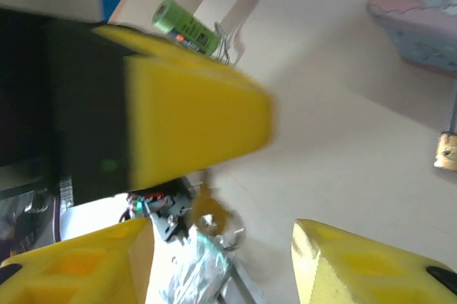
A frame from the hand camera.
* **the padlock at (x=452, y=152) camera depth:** 20.8 centimetres
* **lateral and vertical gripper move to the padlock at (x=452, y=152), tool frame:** Right by 15.9 centimetres, down by 3.8 centimetres
